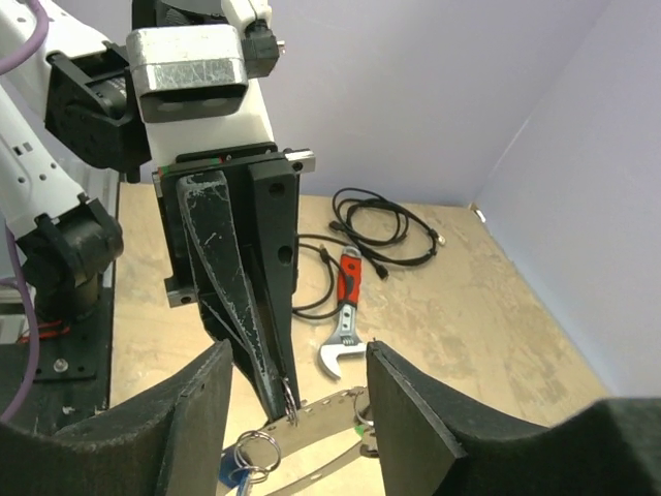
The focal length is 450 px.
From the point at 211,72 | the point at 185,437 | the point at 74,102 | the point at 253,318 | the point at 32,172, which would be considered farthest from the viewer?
the point at 32,172

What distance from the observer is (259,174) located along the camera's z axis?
204 millimetres

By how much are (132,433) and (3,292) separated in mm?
556

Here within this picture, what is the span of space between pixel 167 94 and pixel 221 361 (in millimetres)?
103

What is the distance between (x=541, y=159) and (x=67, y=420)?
867 millimetres

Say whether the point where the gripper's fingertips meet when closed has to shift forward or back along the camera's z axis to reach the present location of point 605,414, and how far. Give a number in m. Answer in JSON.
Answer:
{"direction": "back", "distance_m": 0.111}

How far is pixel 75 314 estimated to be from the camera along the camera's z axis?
485mm

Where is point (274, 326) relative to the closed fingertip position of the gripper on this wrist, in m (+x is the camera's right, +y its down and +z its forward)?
(-0.017, 0.010, 0.069)

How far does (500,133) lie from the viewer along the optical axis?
2.999 feet

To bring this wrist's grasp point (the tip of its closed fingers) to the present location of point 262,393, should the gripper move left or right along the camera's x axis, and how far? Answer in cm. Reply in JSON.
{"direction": "left", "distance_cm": 2.3}

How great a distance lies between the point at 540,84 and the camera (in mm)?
856

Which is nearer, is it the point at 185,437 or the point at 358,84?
the point at 185,437

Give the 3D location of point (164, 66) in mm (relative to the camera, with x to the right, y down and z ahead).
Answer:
(-60, -66, 160)

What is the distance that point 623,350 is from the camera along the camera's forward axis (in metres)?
0.72

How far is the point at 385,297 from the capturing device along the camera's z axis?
2.314ft

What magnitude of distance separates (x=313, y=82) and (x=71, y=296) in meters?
0.48

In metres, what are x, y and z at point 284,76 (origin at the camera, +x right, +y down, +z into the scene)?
(-0.073, -0.266, 0.697)

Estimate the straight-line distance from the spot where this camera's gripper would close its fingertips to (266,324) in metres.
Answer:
0.07

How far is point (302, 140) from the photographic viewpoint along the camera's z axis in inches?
30.83

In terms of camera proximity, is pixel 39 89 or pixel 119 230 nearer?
pixel 39 89

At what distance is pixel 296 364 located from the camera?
0.56m

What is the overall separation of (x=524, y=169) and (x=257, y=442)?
33.30 inches

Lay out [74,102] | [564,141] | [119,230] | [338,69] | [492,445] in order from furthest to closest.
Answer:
[564,141] → [338,69] → [119,230] → [74,102] → [492,445]

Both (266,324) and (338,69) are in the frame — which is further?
(338,69)

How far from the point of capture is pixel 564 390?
2.238 ft

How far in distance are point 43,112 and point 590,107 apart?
820 mm

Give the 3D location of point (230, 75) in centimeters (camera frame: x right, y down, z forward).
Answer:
(-3.8, -6.5, 16.9)
